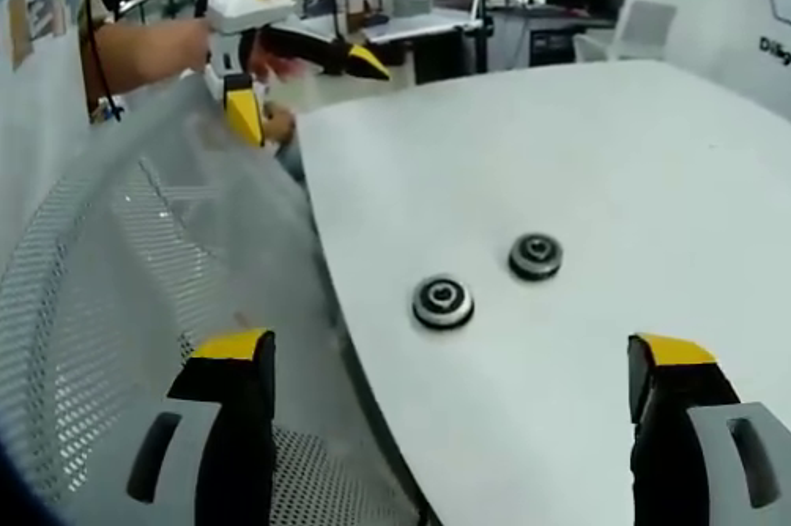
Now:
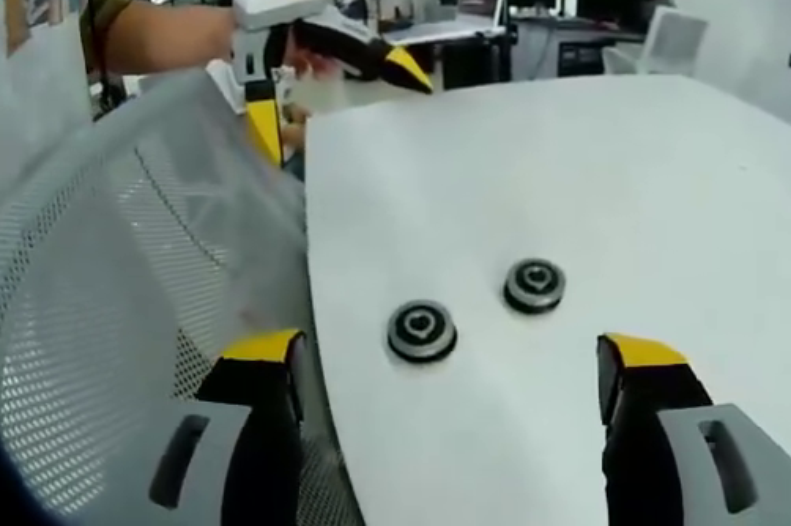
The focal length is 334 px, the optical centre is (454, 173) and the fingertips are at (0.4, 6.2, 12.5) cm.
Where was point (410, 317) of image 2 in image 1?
[433, 289]
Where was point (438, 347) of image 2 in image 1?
[459, 315]
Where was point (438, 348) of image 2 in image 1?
[459, 316]
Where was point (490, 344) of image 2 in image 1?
[501, 310]
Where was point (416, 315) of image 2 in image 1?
[439, 288]
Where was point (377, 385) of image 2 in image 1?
[407, 353]
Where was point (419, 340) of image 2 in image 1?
[443, 310]
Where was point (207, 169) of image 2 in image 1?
[195, 172]
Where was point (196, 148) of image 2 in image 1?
[185, 153]
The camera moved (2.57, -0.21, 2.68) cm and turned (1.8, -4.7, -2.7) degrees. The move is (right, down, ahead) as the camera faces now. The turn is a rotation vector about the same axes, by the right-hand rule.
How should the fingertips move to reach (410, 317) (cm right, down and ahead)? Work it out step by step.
In image 1: (433, 289)
Lens distortion: small
Without the rotation = (433, 289) rotated by (-1.8, 4.7, 2.7) degrees = (455, 300)
Disparity in x = 455 - 410 = 45 px
Pixels from centre = 455 - 454 = 1 px
Depth = (focal length · move right - pixels from centre · move ahead) / disparity = (334 · 2.57 - 1 · 2.68) / 45 = (858.38 - 2.68) / 45 = 855.7 / 45 = 19.0 cm
Right of the camera ≈ -2.7 cm
Down from the camera ≈ 8.8 cm
Offset = (right, down, depth) - fingertips = (-2.7, 8.8, 19.0) - (0.4, 6.2, 12.5) = (-3.1, 2.6, 6.5) cm
Would the fingertips close on that exact spot? no
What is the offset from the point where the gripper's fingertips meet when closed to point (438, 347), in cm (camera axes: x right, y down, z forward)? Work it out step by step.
In image 1: (459, 315)
Lens distortion: significant, but it mostly cancels in the depth
Without the rotation = (459, 315) rotated by (-1.8, 4.7, 2.7) degrees = (480, 329)
Disparity in x = 480 - 438 = 42 px
Pixels from centre = 480 - 454 = 26 px
Depth = (focal length · move right - pixels from centre · move ahead) / disparity = (334 · 2.57 - 26 · 2.68) / 42 = (858.38 - 69.68) / 42 = 788.7 / 42 = 18.8 cm
Right of the camera ≈ -0.9 cm
Down from the camera ≈ 10.8 cm
Offset = (right, down, depth) - fingertips = (-0.9, 10.8, 18.8) - (0.4, 6.2, 12.5) = (-1.3, 4.6, 6.3) cm
Would the fingertips close on that exact spot? no
